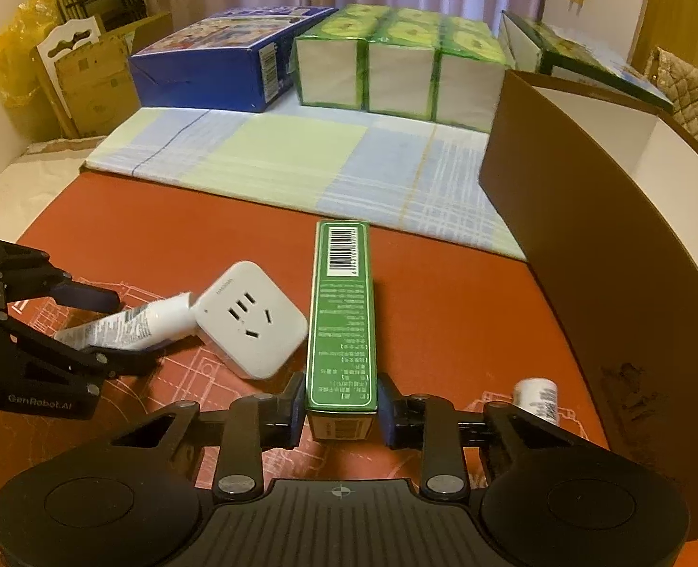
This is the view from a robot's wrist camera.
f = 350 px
Q: Which one is farther, camera-wise: the blue carton at pixel x=218, y=71 or the point at x=290, y=94?
A: The point at x=290, y=94.
Q: Which one is farther, camera-wise: the checked cloth at pixel x=294, y=162 or the small white bottle at pixel x=539, y=398?
A: The checked cloth.
Q: Which one is farther, camera-wise: the long green box at pixel x=342, y=319 or the point at x=459, y=427?
A: The long green box at pixel x=342, y=319.
Q: Which one is farther, camera-wise: the point at x=327, y=403 or the tall brown open box at pixel x=628, y=233?
A: The tall brown open box at pixel x=628, y=233.
Q: Which one is farther, camera-wise: the point at x=299, y=461 or the point at x=265, y=148?
A: The point at x=265, y=148.
Q: Which one is farther, camera-wise: the point at x=243, y=323 or the point at x=535, y=426?
A: The point at x=243, y=323.
Q: how far between the blue carton at pixel x=218, y=71 and the long green box at pixel x=342, y=319
Use centimeters.
A: Roughly 38.1 cm.
